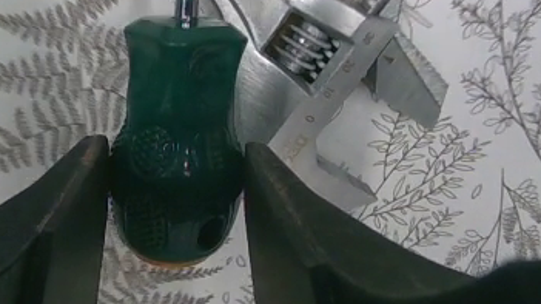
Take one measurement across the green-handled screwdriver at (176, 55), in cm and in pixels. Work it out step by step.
True size ≈ 2.6 cm
Edges: (128, 55), (238, 57)
Apparent size = √((238 − 128)² + (57 − 55)²) = 110 px
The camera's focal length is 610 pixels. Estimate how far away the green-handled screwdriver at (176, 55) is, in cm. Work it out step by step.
Distance from the camera = focal length × true size ÷ apparent size = 610 × 2.6 ÷ 110 = 14.4 cm
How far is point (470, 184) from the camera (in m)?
0.214
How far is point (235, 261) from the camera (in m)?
0.222
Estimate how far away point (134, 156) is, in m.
0.140
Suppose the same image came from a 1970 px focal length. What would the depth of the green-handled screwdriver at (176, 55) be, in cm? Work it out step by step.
Distance from the camera = focal length × true size ÷ apparent size = 1970 × 2.6 ÷ 110 = 46.6 cm
